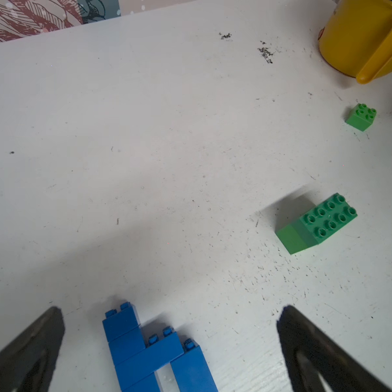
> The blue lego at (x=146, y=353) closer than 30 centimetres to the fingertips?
Yes
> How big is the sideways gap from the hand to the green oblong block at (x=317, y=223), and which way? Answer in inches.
Estimate: 6.4 inches right.
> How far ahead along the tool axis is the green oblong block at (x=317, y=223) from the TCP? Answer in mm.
Around 141 millimetres forward.
